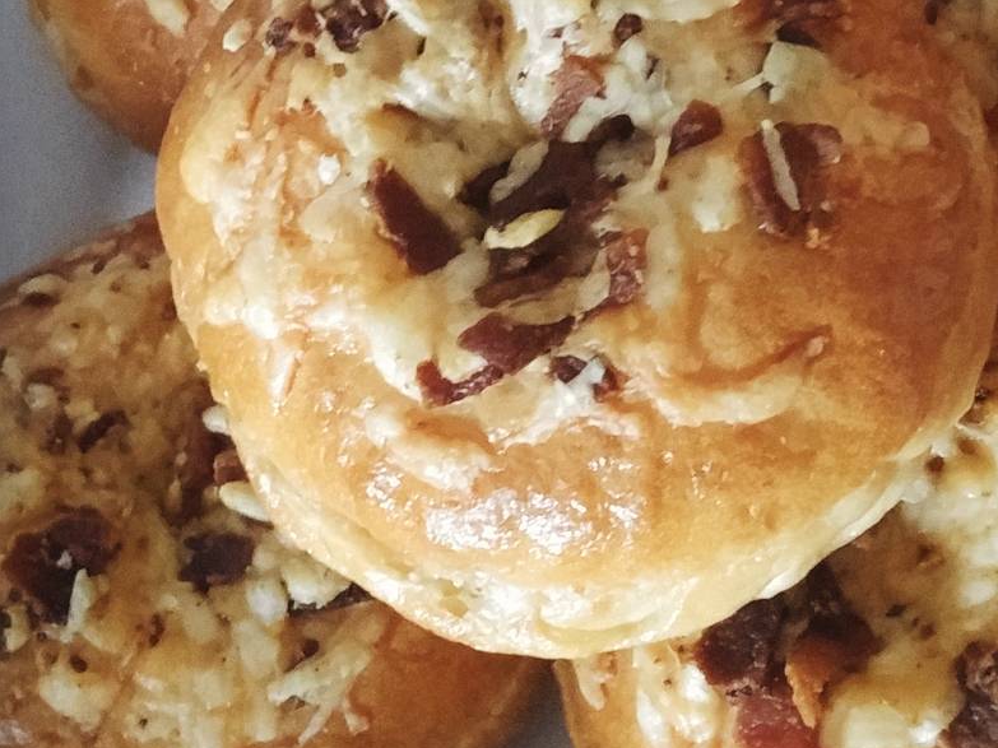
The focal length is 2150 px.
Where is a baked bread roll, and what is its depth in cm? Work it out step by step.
Pixel: (584, 241)
Edges: (179, 296), (990, 179)
Size in the image = sqrt((990 - 179)**2 + (296 - 179)**2) = 819 px
Physical size ~ 9.5 cm
Depth = focal length * physical size / size in the image = 2150 * 9.5 / 819 = 24.9 cm
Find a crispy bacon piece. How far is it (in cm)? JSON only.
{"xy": [781, 658], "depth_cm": 26.9}
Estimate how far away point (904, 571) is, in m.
0.276
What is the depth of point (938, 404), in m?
0.249
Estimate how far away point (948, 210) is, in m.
0.249
